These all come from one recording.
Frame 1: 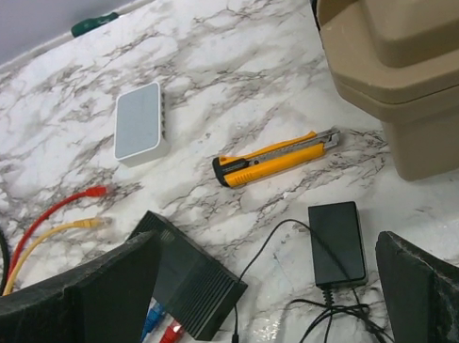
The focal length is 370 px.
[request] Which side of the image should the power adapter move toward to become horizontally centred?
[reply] left
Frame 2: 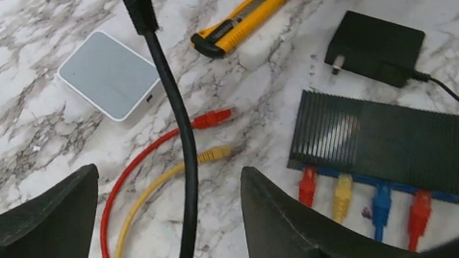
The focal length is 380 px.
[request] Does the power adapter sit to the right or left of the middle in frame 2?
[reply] right
